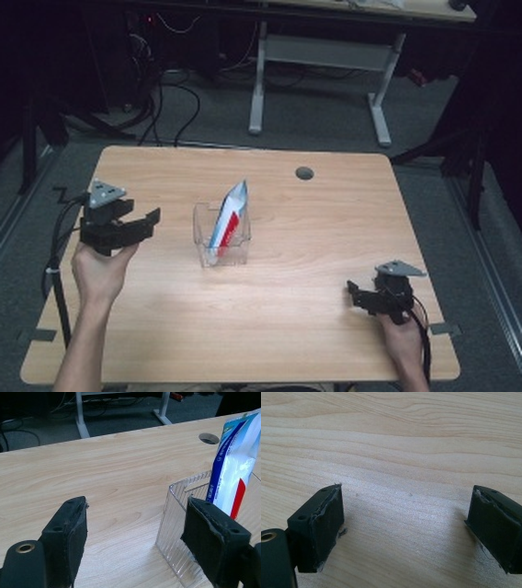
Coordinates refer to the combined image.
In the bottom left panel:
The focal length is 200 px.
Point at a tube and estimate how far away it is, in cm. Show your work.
Pixel: (233, 463)
Edges: (217, 452), (255, 463)
Apparent size = sqrt((255 - 217)**2 + (463 - 452)**2) = 40 px
Actual size ~ 4.3 cm
Distance from the camera = focal length * actual size / apparent size = 200 * 4.3 / 40 = 21.5 cm
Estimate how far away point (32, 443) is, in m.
1.48
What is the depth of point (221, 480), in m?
0.22
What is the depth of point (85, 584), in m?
0.25
